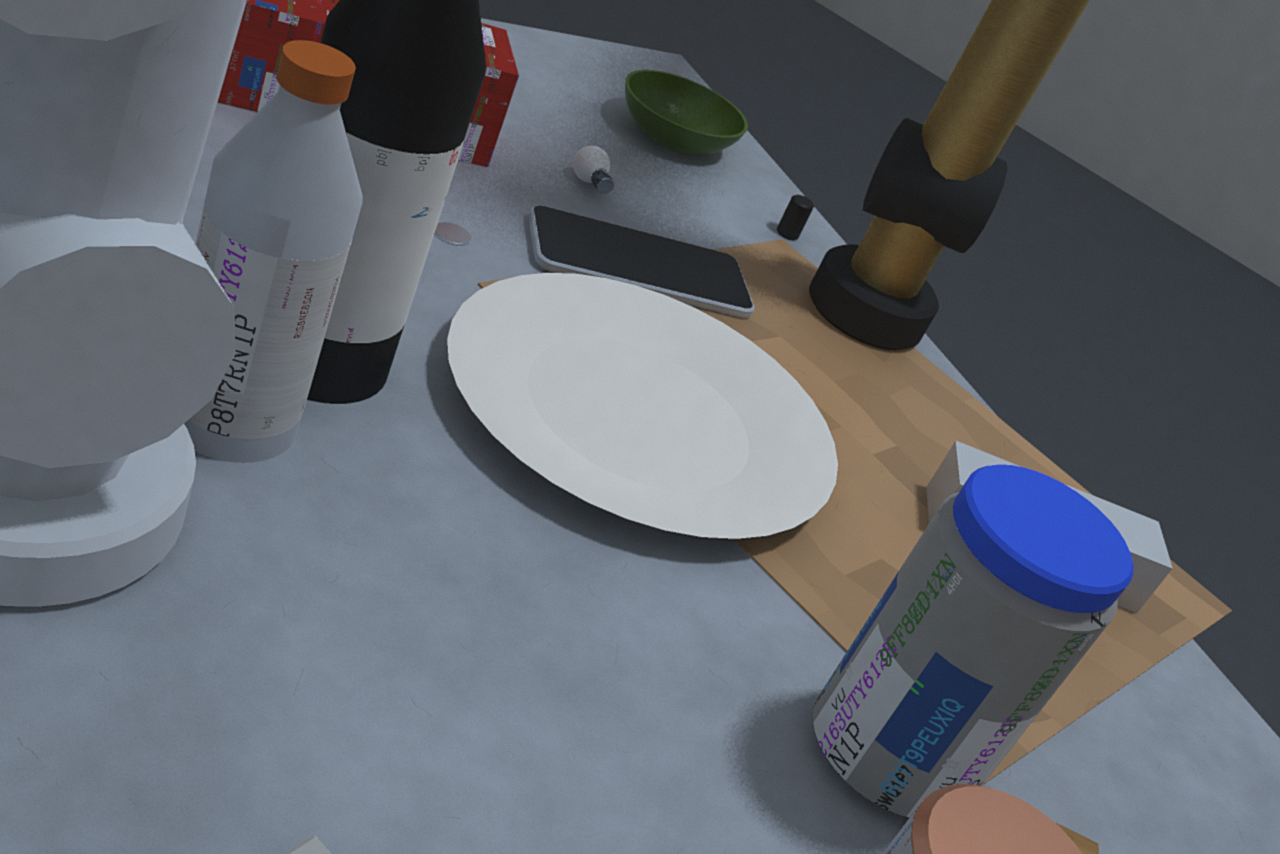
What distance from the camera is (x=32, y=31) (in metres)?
0.409

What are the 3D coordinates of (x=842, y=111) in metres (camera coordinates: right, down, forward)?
(0.499, -0.777, 3.416)

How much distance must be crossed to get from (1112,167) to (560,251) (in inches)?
124.81

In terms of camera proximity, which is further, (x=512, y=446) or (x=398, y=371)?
(x=398, y=371)

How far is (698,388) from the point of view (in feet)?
2.791

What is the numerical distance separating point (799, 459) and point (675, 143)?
39.3cm

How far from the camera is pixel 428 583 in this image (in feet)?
2.106

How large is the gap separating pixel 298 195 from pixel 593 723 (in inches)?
10.24

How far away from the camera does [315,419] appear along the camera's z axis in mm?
705

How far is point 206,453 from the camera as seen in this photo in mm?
654

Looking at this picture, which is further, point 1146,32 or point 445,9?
point 1146,32

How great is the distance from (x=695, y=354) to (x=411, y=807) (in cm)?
40.4

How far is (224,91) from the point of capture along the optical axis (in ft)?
3.021

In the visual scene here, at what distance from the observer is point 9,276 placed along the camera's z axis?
0.458 metres

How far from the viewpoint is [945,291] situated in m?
2.788

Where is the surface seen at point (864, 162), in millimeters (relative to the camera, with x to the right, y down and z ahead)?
(517, -609, 3194)

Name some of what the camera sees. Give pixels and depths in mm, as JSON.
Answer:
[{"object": "plate", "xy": [642, 405], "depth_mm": 813}, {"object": "bottle", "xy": [278, 251], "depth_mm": 592}]
